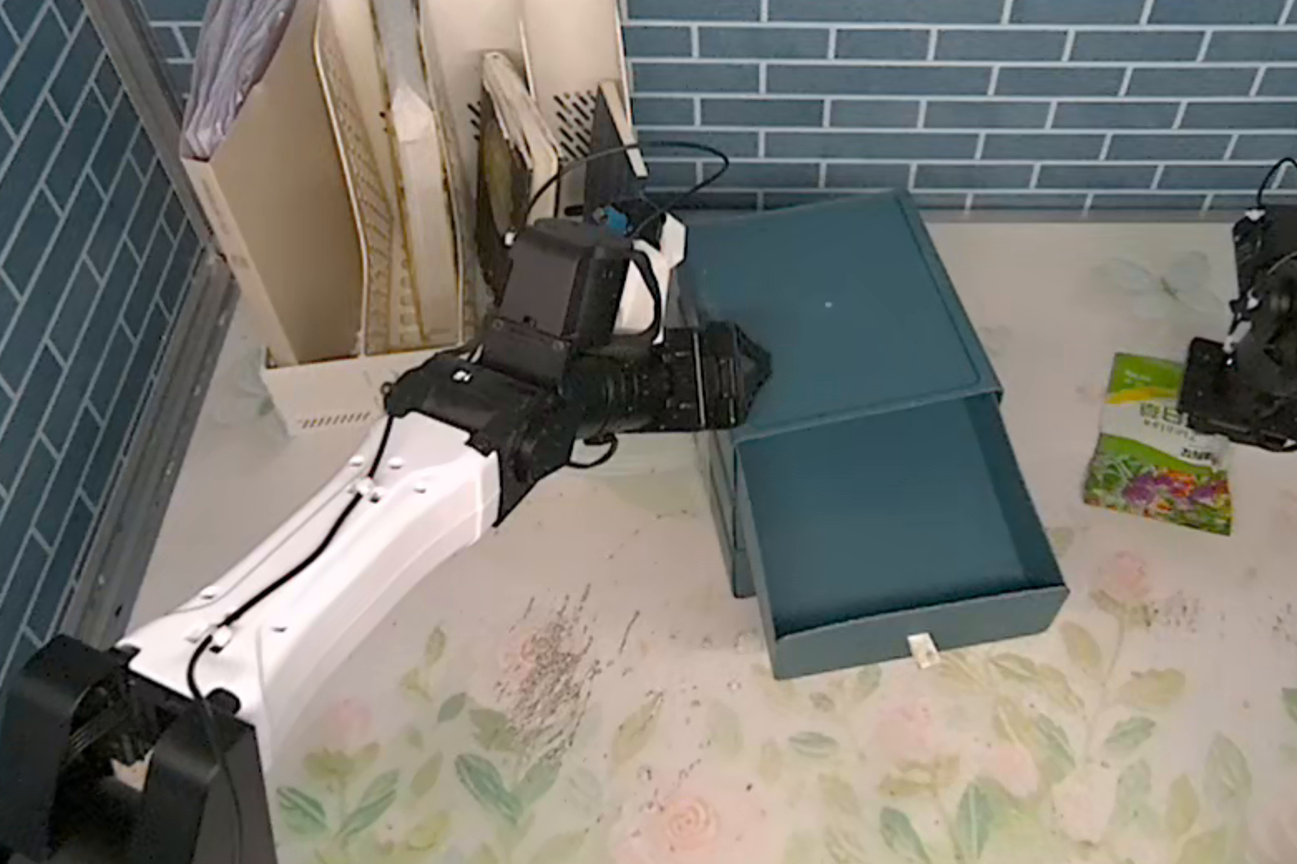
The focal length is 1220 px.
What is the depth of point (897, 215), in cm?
93.6
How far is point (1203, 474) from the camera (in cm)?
103.9
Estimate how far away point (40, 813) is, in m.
0.444
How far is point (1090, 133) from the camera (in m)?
1.197
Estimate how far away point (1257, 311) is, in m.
0.816
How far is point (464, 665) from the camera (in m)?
0.933
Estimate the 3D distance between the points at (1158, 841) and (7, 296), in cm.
93.7
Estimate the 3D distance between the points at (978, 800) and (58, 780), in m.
0.624
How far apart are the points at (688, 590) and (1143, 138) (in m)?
0.628
